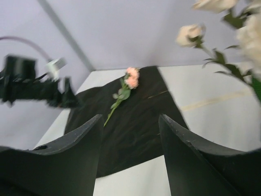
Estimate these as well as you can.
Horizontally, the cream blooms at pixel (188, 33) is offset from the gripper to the right.
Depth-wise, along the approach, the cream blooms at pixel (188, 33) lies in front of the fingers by 0.18 m.
